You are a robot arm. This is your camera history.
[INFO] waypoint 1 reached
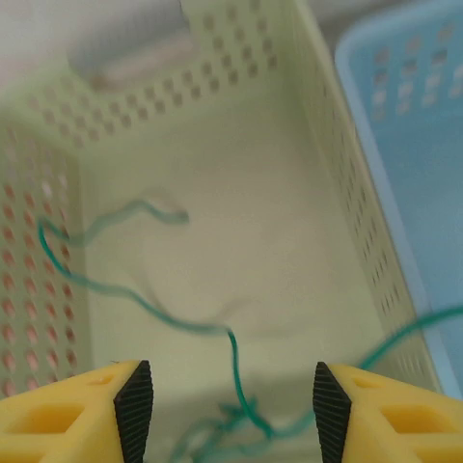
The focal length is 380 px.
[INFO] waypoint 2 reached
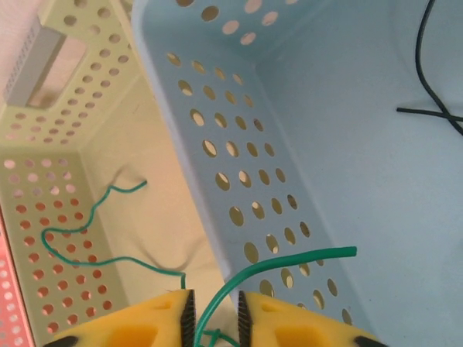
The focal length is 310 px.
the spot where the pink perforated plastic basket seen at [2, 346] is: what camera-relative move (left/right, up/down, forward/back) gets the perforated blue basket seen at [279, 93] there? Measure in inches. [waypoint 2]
Left 11.8 inches, down 9.8 inches and forward 8.1 inches

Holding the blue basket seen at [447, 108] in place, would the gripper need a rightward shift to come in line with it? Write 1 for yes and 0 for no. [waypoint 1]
1

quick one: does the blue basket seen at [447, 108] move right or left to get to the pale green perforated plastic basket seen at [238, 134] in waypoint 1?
Left

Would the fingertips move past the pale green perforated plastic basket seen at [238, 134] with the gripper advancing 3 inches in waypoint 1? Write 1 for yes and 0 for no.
0

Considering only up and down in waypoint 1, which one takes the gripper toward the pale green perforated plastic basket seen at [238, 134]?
Up

